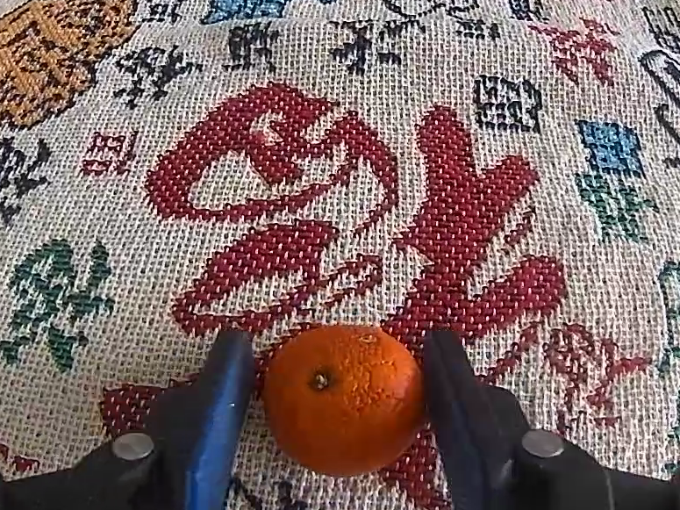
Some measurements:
In a selfie-style mirrored version of this photo, is the beige woven cloth at x=123, y=102 on the left side? -> No.
Which side of the beige woven cloth at x=123, y=102 do I nudge, left or right, so it ends up closer to the middle of the image? -> Left.
